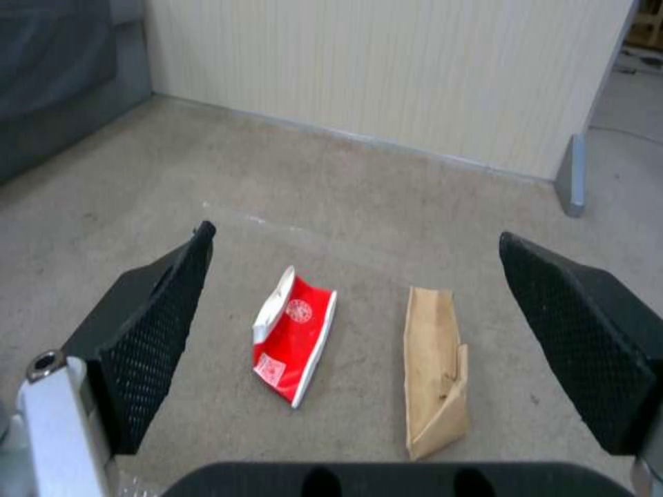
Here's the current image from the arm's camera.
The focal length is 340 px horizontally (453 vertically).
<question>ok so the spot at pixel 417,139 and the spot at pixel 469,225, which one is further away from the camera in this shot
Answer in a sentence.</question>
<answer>The spot at pixel 417,139 is further.</answer>
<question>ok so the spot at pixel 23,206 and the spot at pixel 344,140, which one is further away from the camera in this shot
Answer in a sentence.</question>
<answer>The spot at pixel 344,140 is further.</answer>
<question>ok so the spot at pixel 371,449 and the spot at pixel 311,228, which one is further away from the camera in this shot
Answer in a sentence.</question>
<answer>The spot at pixel 311,228 is further.</answer>
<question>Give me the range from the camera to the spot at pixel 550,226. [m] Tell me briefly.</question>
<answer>Estimated at 0.80 m.</answer>
